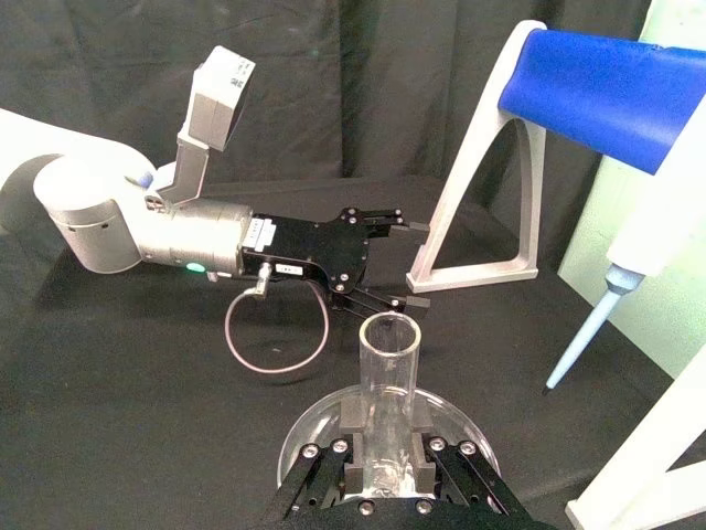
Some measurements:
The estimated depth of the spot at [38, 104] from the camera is 654mm.
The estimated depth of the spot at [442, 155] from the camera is 808mm.
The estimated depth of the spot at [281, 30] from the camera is 642mm.
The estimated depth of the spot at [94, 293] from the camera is 467mm.
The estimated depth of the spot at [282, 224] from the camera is 353mm.
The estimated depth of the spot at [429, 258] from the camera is 478mm.
